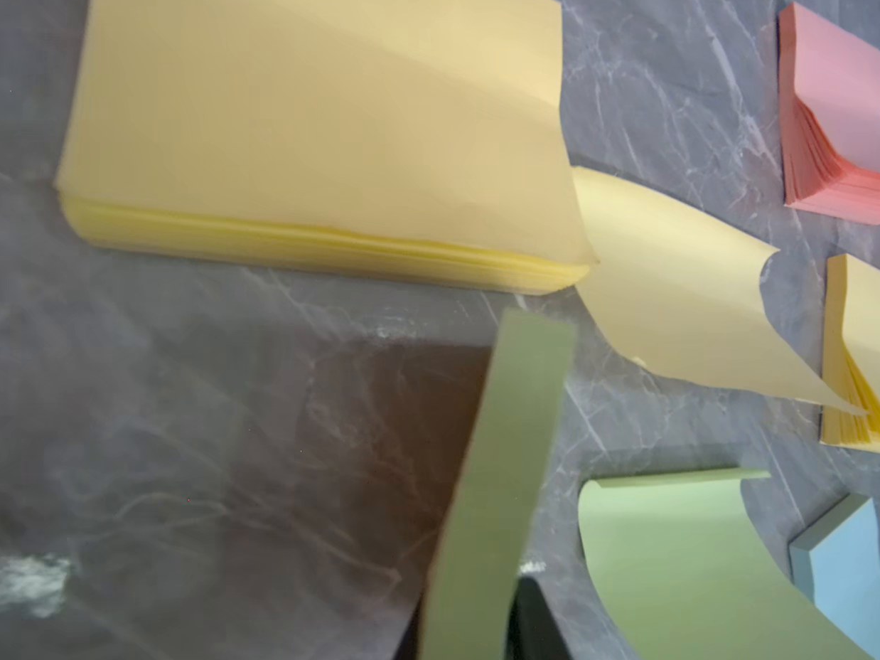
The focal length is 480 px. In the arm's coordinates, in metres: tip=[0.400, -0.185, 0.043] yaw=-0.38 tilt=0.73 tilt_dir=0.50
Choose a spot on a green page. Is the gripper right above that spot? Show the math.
Green page: at (691, 565)
Where the gripper would land: (431, 558)
Gap right in the picture: about 0.084 m
Gap up in the picture: about -0.013 m
Picture right, in the arm's axes = (cos(yaw), sin(yaw)) = (cos(-0.38), sin(-0.38)) = (0.929, -0.371)
Picture up, in the arm's axes = (-sin(yaw), cos(yaw)) = (0.371, 0.929)
Move = gap right * picture right + gap up * picture up = 0.084 * (0.929, -0.371) + (-0.013) * (0.371, 0.929) = (0.073, -0.043) m
Target = tip + move = (0.400, -0.185) + (0.073, -0.043) = (0.473, -0.228) m
Distance to move = sqrt(0.073^2 + (-0.043)^2) = 0.085 m
Lined up (within 0.02 m)? 0.085 >= 0.02, so no
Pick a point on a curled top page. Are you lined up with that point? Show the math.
Curled top page: at (672, 298)
Where the gripper would land: (431, 558)
Gap right in the picture: about 0.078 m
Gap up in the picture: about 0.066 m
Picture right, in the arm's axes = (cos(yaw), sin(yaw)) = (cos(-0.38), sin(-0.38)) = (0.929, -0.371)
Picture up, in the arm's axes = (-sin(yaw), cos(yaw)) = (0.371, 0.929)
Move = gap right * picture right + gap up * picture up = 0.078 * (0.929, -0.371) + 0.066 * (0.371, 0.929) = (0.097, 0.032) m
Target = tip + move = (0.400, -0.185) + (0.097, 0.032) = (0.497, -0.153) m
Distance to move = sqrt(0.097^2 + 0.032^2) = 0.102 m
Lined up (within 0.02 m)? 0.102 >= 0.02, so no
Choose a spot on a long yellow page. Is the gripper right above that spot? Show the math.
Long yellow page: at (321, 76)
Where the gripper would land: (431, 558)
Gap right in the picture: about -0.030 m
Gap up in the picture: about 0.102 m
Picture right, in the arm's axes = (cos(yaw), sin(yaw)) = (cos(-0.38), sin(-0.38)) = (0.929, -0.371)
Picture up, in the arm's axes = (-sin(yaw), cos(yaw)) = (0.371, 0.929)
Move = gap right * picture right + gap up * picture up = -0.030 * (0.929, -0.371) + 0.102 * (0.371, 0.929) = (0.010, 0.106) m
Target = tip + move = (0.400, -0.185) + (0.010, 0.106) = (0.410, -0.079) m
Distance to move = sqrt(0.010^2 + 0.106^2) = 0.106 m
Lined up (within 0.02 m)? 0.106 >= 0.02, so no
